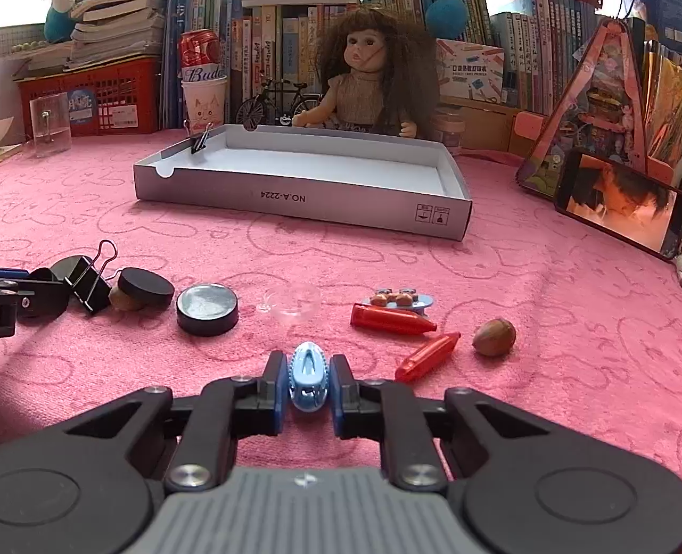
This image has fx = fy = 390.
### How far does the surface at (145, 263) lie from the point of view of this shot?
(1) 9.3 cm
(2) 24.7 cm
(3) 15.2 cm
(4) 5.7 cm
(2) 24.7 cm

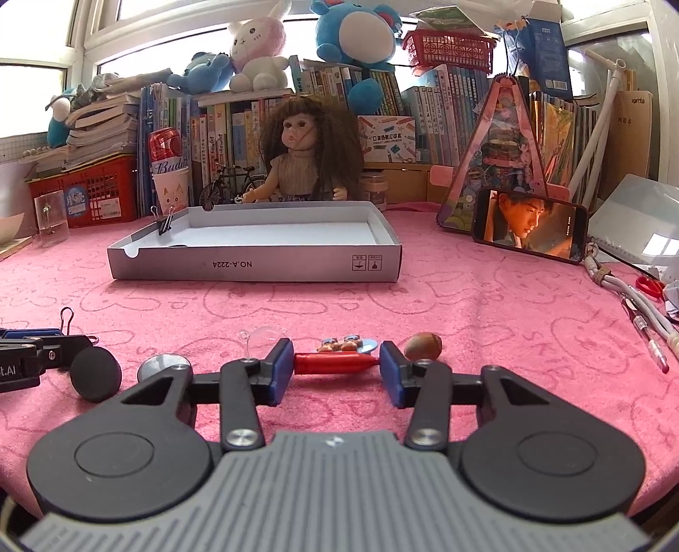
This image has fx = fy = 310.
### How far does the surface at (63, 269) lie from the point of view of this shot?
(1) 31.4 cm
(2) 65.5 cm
(1) 31.4 cm

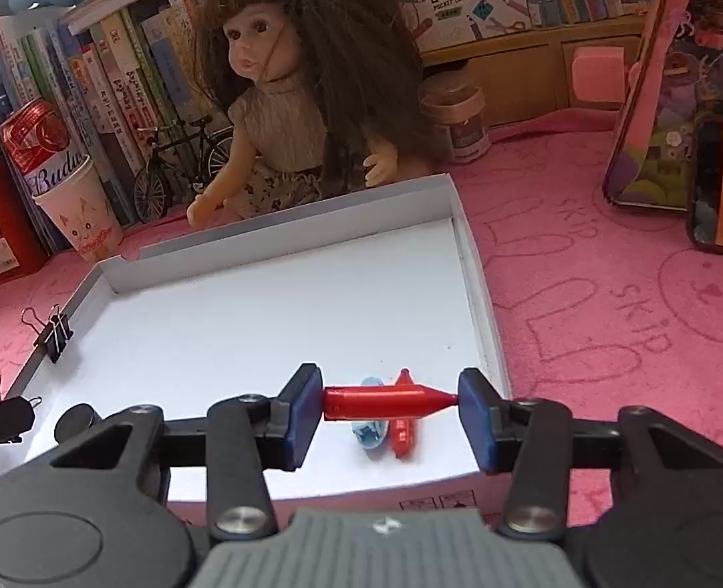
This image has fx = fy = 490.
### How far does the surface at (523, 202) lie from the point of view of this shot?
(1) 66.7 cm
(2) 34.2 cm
(2) 34.2 cm

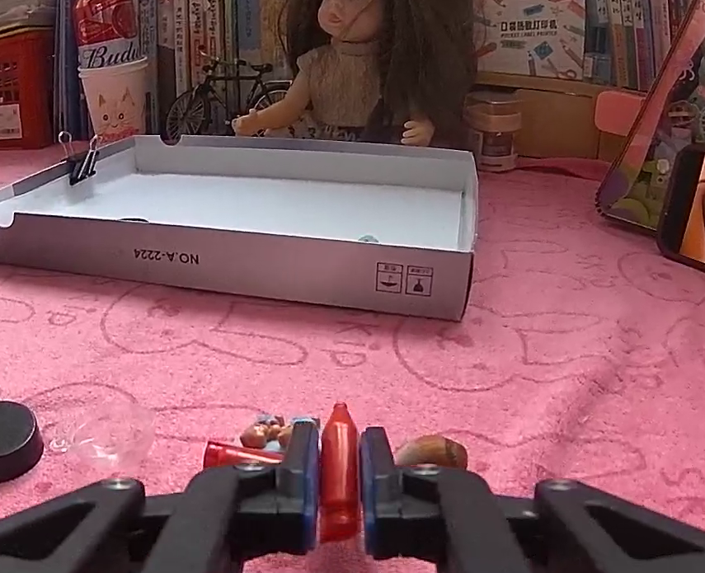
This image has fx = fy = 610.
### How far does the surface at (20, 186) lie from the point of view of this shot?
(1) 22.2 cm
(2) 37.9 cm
(2) 37.9 cm

